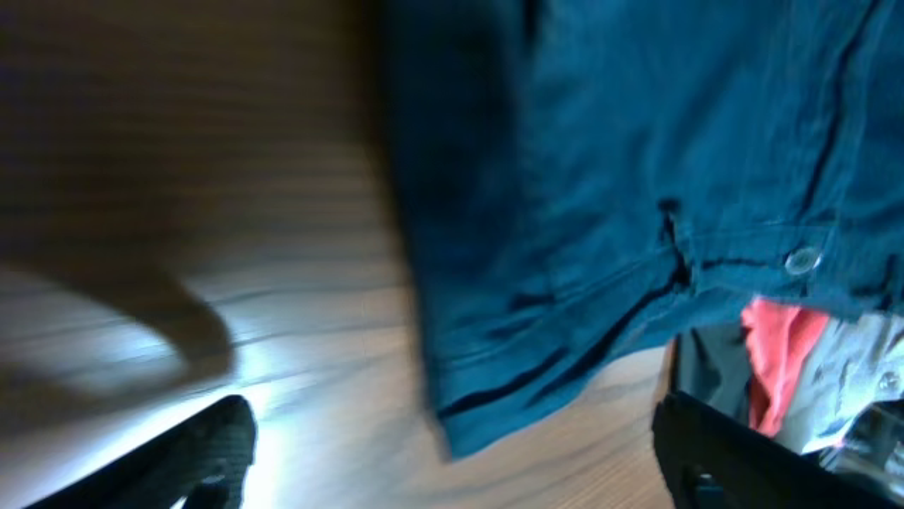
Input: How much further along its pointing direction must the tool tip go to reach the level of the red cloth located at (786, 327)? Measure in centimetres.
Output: 14.8 cm
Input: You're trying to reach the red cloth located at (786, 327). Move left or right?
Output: right
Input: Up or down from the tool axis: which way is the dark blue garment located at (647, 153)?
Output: up
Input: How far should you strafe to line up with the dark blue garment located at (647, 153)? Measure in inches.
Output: 2.6 in right
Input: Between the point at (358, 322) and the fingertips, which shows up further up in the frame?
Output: the point at (358, 322)
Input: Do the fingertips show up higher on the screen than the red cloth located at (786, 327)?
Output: no
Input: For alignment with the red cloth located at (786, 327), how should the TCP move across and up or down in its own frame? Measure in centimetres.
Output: 19.2 cm right, 8.1 cm down
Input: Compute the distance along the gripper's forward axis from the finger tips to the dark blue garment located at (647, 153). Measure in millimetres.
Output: 87 mm
